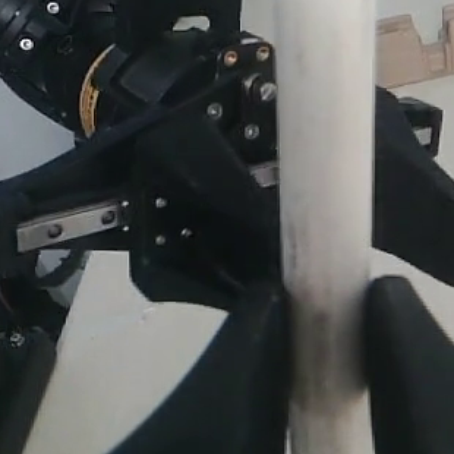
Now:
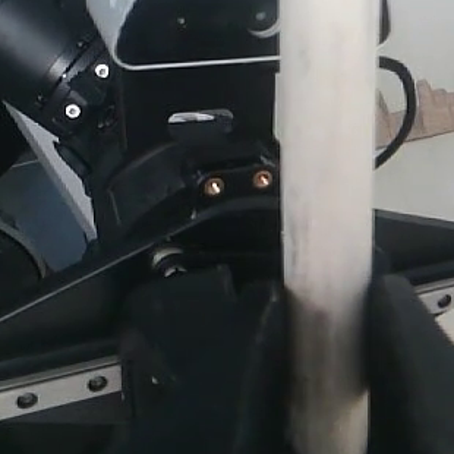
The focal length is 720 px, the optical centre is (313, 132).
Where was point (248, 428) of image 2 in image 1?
on the gripper
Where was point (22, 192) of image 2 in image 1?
out of view
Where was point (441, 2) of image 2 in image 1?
out of view
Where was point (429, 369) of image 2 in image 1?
on the gripper
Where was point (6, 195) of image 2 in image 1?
out of view
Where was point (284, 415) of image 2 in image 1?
on the gripper
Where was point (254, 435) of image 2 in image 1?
on the gripper
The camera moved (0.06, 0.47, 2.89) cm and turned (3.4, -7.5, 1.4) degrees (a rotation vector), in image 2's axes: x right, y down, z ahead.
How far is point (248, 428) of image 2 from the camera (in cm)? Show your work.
Same point in image 1: it moves with the camera, so can't triangulate
Depth ≈ 7.5 cm
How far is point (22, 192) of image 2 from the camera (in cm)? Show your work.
Same point in image 1: out of view, so can't triangulate
Depth ≈ 206.1 cm
